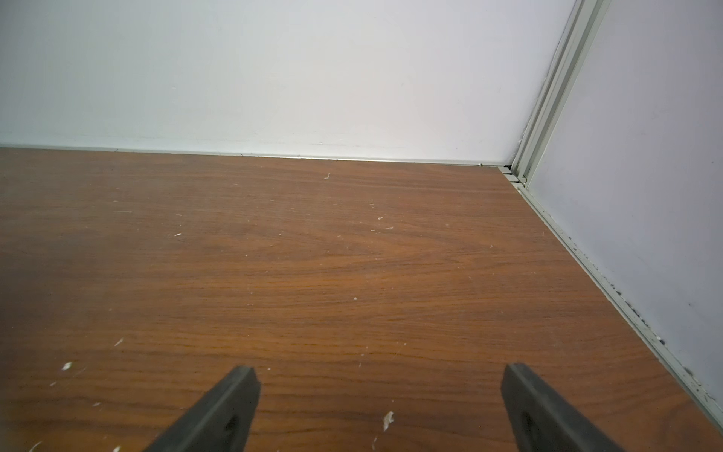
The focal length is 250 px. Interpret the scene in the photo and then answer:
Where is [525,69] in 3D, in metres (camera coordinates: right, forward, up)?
(0.246, 0.407, 0.237)

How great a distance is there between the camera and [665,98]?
274 mm

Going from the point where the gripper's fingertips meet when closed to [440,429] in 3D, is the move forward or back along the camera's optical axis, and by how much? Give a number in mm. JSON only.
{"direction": "forward", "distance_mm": 66}

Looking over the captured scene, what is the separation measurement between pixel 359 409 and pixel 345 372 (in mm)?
25

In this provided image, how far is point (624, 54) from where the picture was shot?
31.4cm

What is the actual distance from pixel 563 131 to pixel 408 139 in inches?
9.50

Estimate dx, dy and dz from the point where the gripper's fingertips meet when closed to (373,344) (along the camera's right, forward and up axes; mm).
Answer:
(1, 108, -37)

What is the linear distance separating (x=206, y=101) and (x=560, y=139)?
57.1 centimetres

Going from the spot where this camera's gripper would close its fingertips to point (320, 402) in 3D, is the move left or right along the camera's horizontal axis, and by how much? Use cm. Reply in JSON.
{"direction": "left", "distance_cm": 3.6}

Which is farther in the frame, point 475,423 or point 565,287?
point 565,287

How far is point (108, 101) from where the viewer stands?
409 mm

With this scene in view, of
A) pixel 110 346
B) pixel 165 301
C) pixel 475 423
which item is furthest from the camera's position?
pixel 165 301

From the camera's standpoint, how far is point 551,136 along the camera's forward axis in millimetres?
416

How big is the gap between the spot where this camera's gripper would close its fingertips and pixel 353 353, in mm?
110

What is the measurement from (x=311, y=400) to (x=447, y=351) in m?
0.107

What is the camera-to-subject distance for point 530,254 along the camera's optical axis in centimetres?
30.2

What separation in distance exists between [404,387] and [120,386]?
7.78 inches

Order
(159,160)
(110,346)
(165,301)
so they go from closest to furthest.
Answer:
(110,346) < (165,301) < (159,160)

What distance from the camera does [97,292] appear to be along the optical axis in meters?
0.240

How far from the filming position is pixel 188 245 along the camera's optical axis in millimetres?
296

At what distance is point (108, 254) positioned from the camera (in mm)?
282

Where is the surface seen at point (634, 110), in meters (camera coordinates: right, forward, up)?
(0.314, 0.302, 0.132)

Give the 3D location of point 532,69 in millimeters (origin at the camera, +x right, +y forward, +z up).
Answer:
(258, 407, 238)

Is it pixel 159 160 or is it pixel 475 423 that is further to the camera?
pixel 159 160

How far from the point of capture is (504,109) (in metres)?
0.441

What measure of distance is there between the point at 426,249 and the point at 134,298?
29.5cm

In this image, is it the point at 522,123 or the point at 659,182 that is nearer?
the point at 659,182
